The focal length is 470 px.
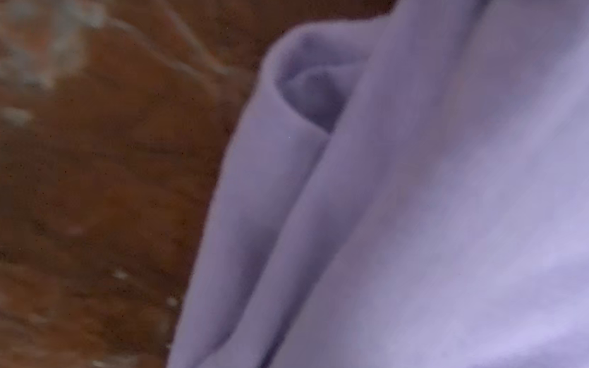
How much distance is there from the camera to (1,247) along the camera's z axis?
7.0 cm

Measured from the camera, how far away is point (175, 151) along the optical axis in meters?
0.073

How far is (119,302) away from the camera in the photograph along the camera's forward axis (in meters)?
0.079

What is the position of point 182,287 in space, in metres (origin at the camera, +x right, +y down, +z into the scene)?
(-0.019, 0.017, 0.082)

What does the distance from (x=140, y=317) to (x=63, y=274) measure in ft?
0.047

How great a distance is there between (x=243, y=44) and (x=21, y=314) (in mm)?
52

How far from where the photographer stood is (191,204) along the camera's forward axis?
7.7 centimetres

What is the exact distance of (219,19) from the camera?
6.9 centimetres

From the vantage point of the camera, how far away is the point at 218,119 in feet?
0.242

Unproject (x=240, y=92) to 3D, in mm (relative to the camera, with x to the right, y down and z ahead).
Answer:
(-8, -13, 74)

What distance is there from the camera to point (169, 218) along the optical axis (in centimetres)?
7.7

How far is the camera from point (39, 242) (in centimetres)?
7.2

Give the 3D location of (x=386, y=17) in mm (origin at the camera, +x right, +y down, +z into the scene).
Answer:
(14, -24, 76)

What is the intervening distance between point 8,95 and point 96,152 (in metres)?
0.013

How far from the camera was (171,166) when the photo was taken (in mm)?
74
